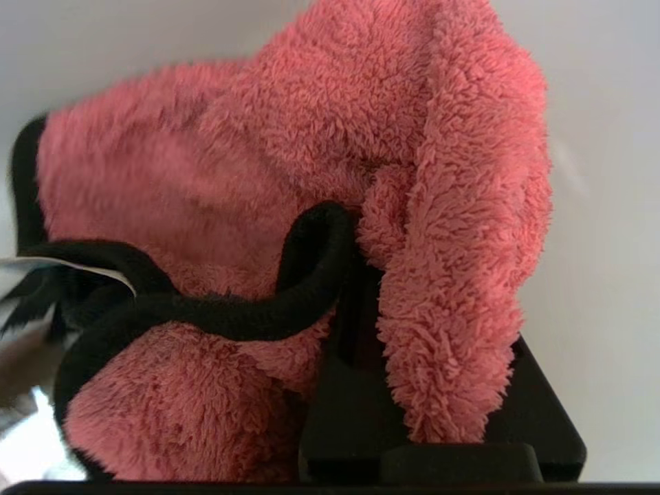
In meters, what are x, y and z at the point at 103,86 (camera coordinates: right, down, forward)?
(-0.076, -0.054, 0.158)

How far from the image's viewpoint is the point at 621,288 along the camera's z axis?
0.135 m

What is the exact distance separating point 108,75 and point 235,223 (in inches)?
2.74

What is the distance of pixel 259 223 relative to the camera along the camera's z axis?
0.451 feet

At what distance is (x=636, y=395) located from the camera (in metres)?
0.131

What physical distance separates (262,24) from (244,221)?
0.229ft

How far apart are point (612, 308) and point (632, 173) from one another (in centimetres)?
4.5

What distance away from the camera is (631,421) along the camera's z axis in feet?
0.432

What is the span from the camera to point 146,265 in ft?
0.473

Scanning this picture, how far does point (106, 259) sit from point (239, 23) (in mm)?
90

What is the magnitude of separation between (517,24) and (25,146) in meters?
0.168

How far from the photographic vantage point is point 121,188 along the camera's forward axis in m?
0.153

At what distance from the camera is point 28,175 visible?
0.157 meters

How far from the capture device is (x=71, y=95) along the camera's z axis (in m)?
0.159

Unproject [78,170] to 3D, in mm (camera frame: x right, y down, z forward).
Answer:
(-83, -25, 155)

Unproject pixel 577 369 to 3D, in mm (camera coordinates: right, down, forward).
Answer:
(79, 39, 134)

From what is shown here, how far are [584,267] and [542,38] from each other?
78mm

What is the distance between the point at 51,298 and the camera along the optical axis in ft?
0.519
